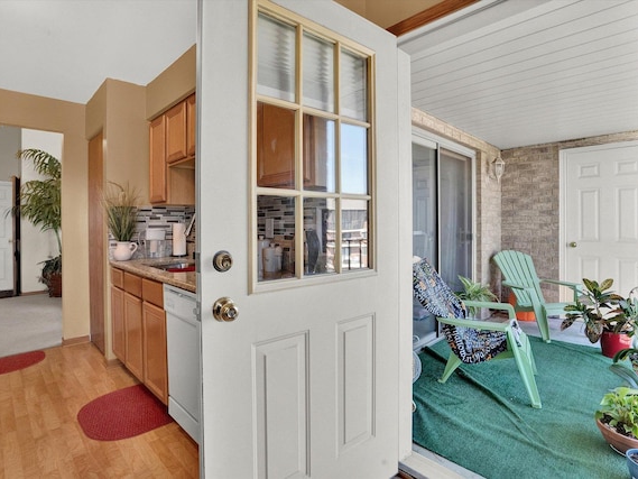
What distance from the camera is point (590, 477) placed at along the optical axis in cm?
162

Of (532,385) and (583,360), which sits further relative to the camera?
(583,360)

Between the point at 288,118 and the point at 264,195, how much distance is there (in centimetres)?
31

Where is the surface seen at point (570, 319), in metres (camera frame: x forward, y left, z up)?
(2.56, -1.86, -0.59)

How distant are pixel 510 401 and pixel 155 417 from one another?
2309mm

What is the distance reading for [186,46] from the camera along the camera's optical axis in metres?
2.63

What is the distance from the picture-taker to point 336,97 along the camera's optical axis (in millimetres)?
1382

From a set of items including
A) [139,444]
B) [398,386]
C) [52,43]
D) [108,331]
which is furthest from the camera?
[108,331]

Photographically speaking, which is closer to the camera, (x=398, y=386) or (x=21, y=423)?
(x=398, y=386)

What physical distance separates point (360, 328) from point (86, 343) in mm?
3487

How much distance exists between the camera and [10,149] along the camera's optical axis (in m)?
6.24

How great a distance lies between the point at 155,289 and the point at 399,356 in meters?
1.56

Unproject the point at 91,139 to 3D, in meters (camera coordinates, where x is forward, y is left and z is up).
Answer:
(3.61, 2.26, 0.99)

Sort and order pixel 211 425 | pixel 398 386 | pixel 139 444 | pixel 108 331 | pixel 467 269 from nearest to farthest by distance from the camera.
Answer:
pixel 211 425 → pixel 398 386 → pixel 139 444 → pixel 108 331 → pixel 467 269

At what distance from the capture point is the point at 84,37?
252 cm

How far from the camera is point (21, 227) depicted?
240 inches

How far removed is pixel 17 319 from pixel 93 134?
9.52ft

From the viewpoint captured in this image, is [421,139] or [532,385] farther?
[421,139]

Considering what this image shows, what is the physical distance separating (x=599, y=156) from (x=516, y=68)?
8.29ft

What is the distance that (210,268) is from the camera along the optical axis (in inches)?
41.0

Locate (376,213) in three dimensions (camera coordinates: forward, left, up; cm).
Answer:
(150, -24, 11)

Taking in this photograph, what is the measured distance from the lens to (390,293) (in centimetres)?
158

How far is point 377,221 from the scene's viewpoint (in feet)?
4.94
